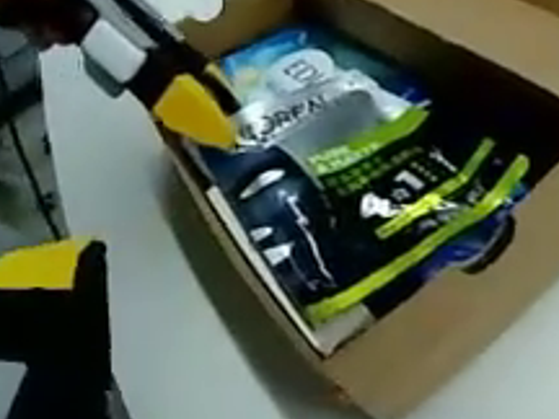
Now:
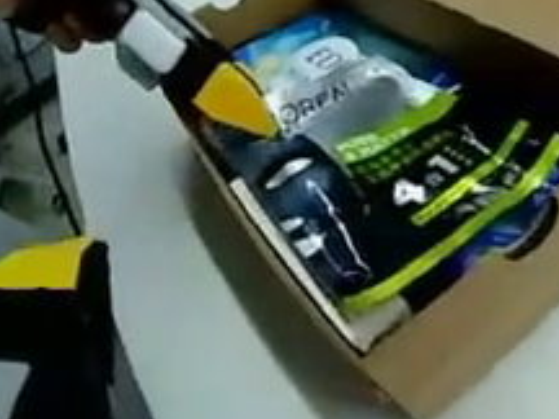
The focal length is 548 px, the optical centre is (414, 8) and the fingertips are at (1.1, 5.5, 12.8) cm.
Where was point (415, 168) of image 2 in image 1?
[383, 183]
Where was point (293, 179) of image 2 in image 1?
[266, 190]
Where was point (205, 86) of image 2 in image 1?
[163, 97]
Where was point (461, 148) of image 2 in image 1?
[428, 165]
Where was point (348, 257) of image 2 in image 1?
[313, 267]
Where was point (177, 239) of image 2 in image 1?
[155, 244]
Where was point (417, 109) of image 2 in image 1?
[389, 124]
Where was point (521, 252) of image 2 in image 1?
[478, 266]
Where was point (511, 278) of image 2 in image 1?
[468, 290]
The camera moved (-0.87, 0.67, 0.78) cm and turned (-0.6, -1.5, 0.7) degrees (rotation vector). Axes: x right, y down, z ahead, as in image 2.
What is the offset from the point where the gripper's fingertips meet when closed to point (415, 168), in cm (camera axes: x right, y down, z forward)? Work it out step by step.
Match in image 1: (383, 183)
Lens distortion: too large to triangulate
Depth by eye ≈ 24.8 cm
Right of the camera ≈ 0.0 cm
Down from the camera ≈ 7.5 cm
Offset = (right, down, depth) − fingertips = (0.0, 7.5, 24.8) − (1.1, 5.5, 12.8) = (-1.1, 2.0, 12.0) cm
Between the fingers? no
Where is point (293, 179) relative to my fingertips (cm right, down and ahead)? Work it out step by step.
Match in image 1: (266, 190)
Lens distortion: too large to triangulate
Depth by eye ≈ 24.6 cm
Right of the camera ≈ -5.7 cm
Down from the camera ≈ 8.1 cm
Offset = (right, down, depth) − fingertips = (-5.7, 8.1, 24.6) − (1.1, 5.5, 12.8) = (-6.8, 2.6, 11.8) cm
Between the fingers? no
